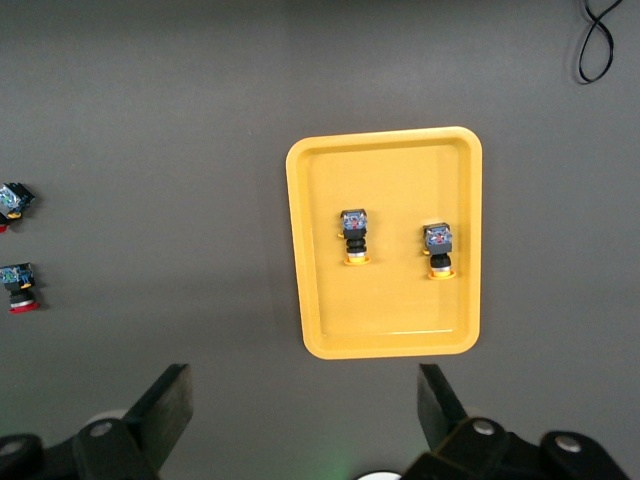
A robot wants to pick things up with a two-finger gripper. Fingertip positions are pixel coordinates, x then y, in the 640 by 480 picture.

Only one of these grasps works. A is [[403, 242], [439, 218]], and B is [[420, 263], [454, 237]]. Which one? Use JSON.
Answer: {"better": "B", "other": "slips"}

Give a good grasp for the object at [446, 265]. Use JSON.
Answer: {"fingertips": [[418, 252], [454, 246]]}

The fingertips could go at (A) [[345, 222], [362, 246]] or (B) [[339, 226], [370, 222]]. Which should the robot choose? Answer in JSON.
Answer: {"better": "B", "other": "too_narrow"}

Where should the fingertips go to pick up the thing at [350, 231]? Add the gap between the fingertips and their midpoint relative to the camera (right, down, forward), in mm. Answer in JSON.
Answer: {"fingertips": [[337, 237], [373, 234]], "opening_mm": 52, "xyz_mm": [48, -8, 574]}

